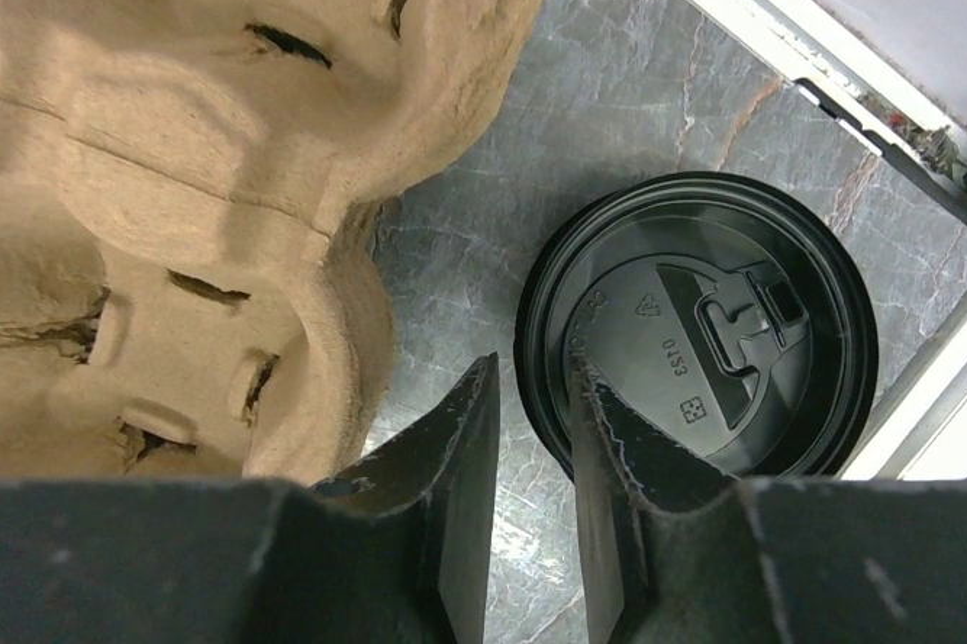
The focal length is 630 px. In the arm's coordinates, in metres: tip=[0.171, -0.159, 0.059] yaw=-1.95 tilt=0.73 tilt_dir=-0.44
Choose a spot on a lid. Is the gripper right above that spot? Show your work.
Lid: pixel (695, 285)
Where the gripper would land: (530, 348)
Offset right in the image ≈ 0.045 m
Offset up in the image ≈ 0.017 m
Image right, in the arm's axes = (cos(yaw), sin(yaw)) = (cos(-1.95), sin(-1.95)) = (-0.370, -0.929)
Image up, in the arm's axes = (-sin(yaw), cos(yaw)) = (0.929, -0.370)
Move = offset right × image right + offset up × image up = 0.045 × (-0.370, -0.929) + 0.017 × (0.929, -0.370) = (-0.001, -0.048) m
New position = tip + move = (0.171, -0.159) + (-0.001, -0.048) = (0.170, -0.207) m
Length of the move = √((-0.001)² + (-0.048)²) = 0.048 m
Lined up (within 0.02 m)? 0.048 ≥ 0.02, so no
